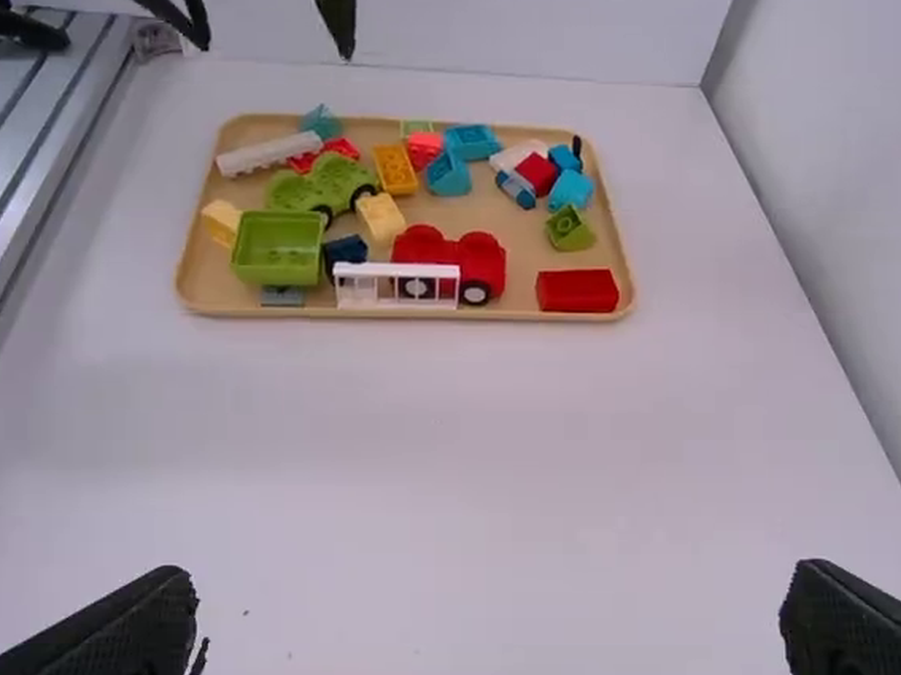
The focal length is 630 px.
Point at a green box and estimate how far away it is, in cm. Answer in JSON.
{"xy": [277, 248], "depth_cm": 49.8}
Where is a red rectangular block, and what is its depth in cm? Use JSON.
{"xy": [580, 291], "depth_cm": 51.8}
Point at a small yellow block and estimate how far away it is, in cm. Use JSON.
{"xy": [398, 177], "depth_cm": 57.8}
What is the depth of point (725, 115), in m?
0.78
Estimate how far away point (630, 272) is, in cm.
55.8
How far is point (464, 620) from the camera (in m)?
0.38
